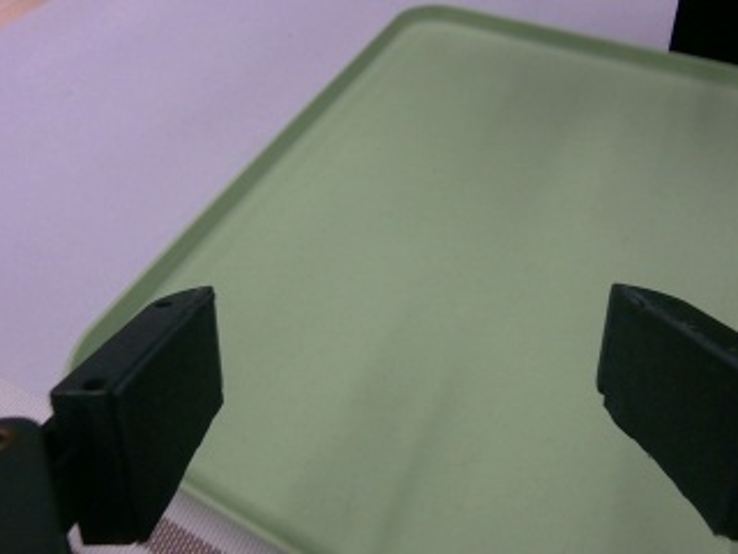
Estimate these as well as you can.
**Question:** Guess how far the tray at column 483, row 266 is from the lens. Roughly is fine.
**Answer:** roughly 253 mm

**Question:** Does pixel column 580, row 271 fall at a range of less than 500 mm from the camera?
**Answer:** yes

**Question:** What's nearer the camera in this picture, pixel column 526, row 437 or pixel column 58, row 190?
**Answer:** pixel column 526, row 437

